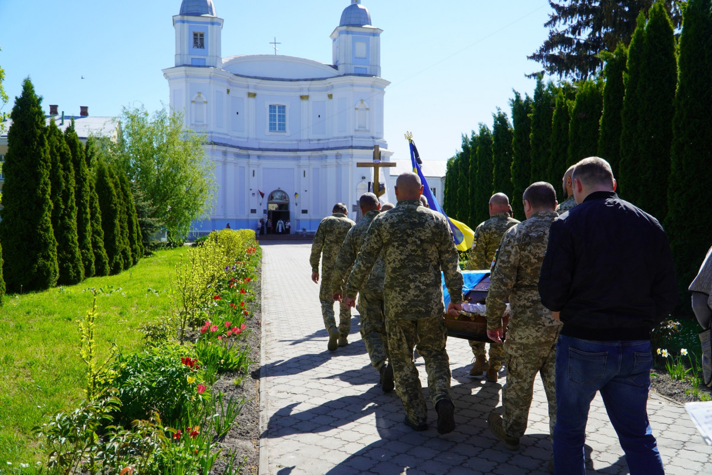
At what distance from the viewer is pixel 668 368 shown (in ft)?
18.5

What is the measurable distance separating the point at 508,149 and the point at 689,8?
9989mm

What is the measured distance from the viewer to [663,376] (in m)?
5.73

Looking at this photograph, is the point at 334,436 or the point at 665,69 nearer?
the point at 334,436

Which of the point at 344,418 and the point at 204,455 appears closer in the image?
the point at 204,455

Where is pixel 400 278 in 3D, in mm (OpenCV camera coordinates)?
(376, 341, 4504)

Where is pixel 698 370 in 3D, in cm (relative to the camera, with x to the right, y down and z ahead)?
(358, 139, 561)

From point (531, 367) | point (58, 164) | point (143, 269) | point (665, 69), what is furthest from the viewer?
point (143, 269)

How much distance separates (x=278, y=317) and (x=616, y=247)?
782 cm

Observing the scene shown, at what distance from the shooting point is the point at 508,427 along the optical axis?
4027 mm

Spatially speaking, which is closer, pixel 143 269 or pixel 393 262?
pixel 393 262

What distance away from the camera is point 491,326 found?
4.11m

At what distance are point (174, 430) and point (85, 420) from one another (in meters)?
0.56

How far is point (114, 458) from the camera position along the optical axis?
10.3 ft

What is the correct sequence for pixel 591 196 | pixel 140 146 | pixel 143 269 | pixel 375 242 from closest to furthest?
1. pixel 591 196
2. pixel 375 242
3. pixel 143 269
4. pixel 140 146

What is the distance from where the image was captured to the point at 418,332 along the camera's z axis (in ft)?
14.9

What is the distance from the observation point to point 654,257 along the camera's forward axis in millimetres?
2906

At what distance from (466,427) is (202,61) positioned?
1632 inches

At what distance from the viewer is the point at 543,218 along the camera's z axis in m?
4.02

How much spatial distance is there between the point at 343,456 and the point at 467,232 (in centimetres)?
557

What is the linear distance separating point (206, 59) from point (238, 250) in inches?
1210

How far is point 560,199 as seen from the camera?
13297 mm

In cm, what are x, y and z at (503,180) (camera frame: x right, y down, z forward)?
(506, -194, 1841)
